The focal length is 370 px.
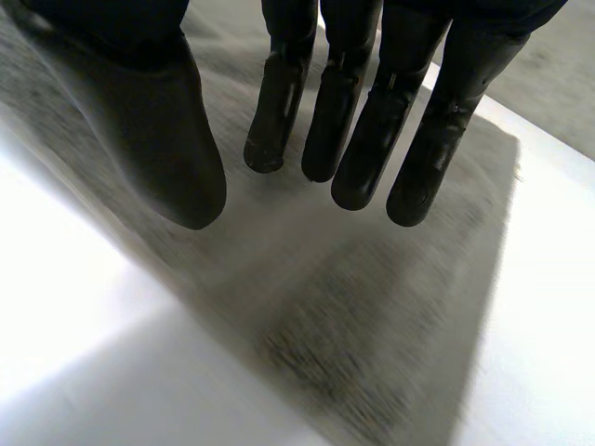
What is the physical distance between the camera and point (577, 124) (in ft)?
1.694

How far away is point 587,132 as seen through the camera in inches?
20.19

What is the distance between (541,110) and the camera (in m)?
0.537

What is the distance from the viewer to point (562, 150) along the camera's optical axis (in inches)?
19.88

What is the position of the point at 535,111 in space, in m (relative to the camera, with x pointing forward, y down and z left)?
(0.542, -0.161, -0.361)

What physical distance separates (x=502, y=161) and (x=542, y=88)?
0.621 ft

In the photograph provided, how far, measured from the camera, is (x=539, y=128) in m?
0.526

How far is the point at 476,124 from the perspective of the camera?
1.580 feet

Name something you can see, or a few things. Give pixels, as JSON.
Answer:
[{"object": "towel", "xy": [372, 325]}]

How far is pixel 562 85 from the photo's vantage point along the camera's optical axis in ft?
1.679

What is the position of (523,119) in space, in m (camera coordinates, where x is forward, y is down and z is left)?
(0.533, -0.148, -0.337)

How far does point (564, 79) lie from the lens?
0.508 meters
